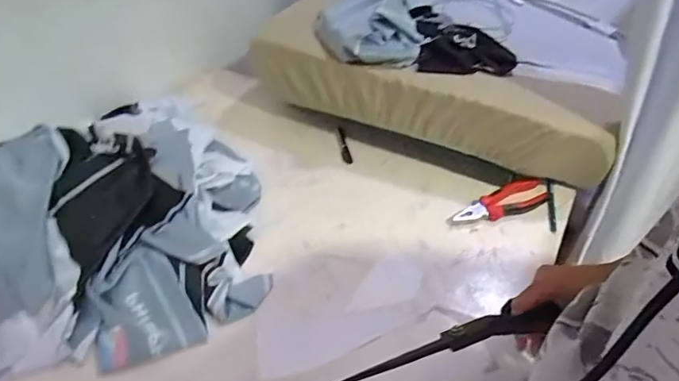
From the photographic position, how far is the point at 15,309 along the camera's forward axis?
0.615 m

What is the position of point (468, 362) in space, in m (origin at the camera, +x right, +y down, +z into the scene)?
(0.152, 0.203, 0.575)

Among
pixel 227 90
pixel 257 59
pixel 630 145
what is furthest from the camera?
pixel 227 90

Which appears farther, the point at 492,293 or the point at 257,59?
the point at 257,59

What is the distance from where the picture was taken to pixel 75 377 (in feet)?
1.901

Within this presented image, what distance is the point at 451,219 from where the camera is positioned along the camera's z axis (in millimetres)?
739

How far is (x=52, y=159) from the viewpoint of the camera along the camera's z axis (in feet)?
2.236

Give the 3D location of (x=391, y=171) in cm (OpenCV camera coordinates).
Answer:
(8.9, -3.2, 82.4)

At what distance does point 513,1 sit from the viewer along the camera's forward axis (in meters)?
1.099

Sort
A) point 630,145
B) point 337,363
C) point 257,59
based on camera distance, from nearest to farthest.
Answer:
1. point 337,363
2. point 630,145
3. point 257,59

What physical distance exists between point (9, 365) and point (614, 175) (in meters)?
0.876

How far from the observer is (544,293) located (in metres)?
0.527

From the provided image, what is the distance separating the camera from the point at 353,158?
0.847 metres

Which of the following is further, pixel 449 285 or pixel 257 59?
pixel 257 59

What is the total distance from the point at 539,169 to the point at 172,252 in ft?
1.830

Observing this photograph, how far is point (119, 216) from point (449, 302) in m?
0.482

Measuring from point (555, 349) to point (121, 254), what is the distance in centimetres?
53.6

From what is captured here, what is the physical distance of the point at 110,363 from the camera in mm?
587

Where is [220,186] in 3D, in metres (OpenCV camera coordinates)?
(-0.191, -0.007, 0.784)

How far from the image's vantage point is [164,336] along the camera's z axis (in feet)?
1.997

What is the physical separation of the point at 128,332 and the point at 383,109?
19.44 inches

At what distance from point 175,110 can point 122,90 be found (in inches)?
9.40
